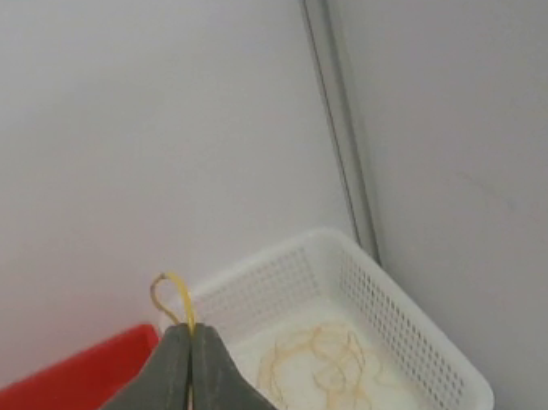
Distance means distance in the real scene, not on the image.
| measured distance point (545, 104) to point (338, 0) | 29.5 cm |
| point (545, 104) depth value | 44.9 cm |
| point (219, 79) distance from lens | 71.1 cm |
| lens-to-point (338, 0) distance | 68.0 cm |
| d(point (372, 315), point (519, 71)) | 42.1 cm |
